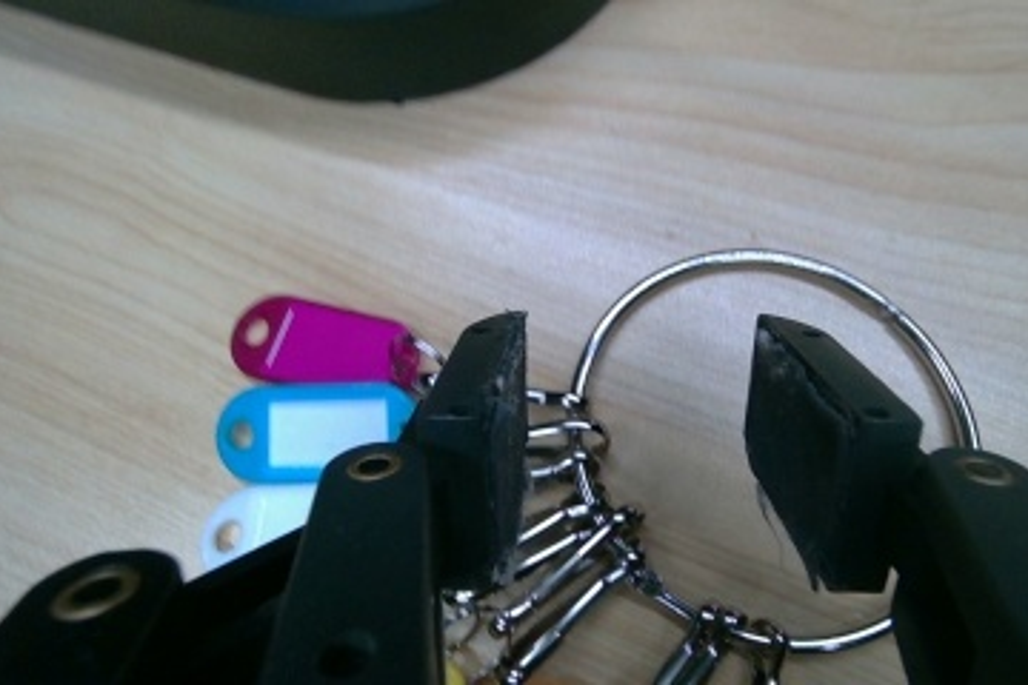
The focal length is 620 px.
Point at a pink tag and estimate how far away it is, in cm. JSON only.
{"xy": [304, 341], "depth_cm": 14.3}
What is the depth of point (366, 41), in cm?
14.7
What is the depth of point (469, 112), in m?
0.166
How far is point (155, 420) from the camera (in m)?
0.144
